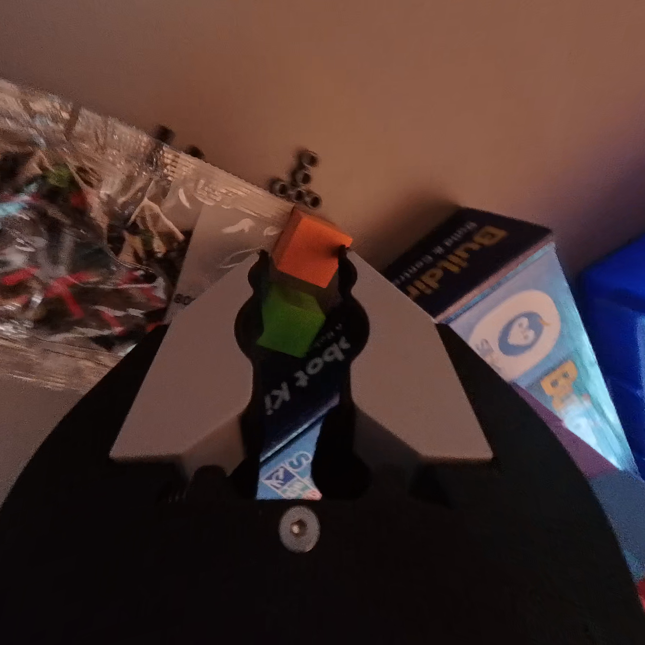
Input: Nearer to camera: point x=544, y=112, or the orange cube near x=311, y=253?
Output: the orange cube near x=311, y=253
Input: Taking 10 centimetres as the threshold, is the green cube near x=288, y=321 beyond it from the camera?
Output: yes
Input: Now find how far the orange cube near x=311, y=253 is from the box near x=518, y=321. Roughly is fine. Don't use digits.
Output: nine centimetres
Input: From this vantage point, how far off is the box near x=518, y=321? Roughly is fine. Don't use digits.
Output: sixteen centimetres
